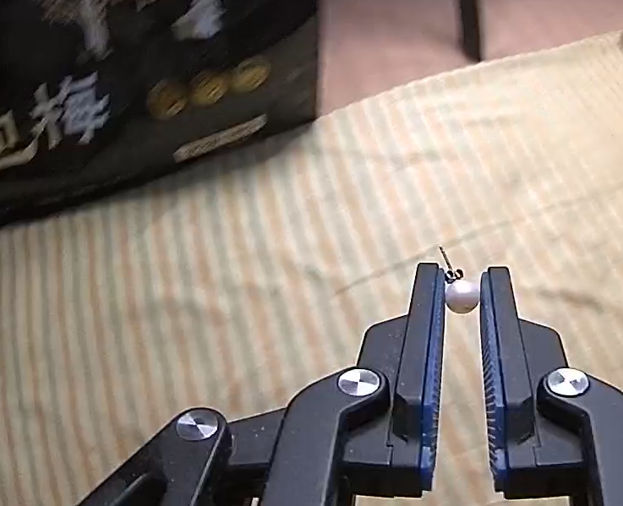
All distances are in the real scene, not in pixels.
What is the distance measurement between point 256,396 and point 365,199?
0.105m

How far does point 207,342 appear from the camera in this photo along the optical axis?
21.5 centimetres

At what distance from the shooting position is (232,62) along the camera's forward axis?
0.217 m

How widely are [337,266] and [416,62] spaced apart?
14.8 cm

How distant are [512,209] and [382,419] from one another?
0.603ft

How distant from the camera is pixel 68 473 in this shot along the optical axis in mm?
187

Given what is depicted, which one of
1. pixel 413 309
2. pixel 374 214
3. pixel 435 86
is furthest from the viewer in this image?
pixel 435 86

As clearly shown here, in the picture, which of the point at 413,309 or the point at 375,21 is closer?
the point at 413,309

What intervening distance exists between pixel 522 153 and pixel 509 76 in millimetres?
61

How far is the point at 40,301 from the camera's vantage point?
0.733 ft

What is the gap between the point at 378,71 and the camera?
0.293 metres

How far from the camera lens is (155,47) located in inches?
8.15

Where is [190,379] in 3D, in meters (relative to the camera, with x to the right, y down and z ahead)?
(-0.051, 0.053, 0.207)

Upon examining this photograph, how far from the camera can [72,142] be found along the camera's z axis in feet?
0.726

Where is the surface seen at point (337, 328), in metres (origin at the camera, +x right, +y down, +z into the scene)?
(0.010, 0.031, 0.216)

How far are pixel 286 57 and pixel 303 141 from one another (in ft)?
0.169

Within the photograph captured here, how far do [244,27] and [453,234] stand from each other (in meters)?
0.132

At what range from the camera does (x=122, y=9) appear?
193 mm

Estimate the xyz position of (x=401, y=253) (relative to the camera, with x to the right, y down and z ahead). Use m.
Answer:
(0.040, 0.000, 0.230)

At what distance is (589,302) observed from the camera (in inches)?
8.25

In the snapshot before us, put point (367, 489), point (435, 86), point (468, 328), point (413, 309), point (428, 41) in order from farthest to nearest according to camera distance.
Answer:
point (428, 41) → point (435, 86) → point (468, 328) → point (413, 309) → point (367, 489)

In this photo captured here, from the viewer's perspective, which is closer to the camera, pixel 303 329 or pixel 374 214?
pixel 303 329

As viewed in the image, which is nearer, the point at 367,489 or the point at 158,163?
the point at 367,489
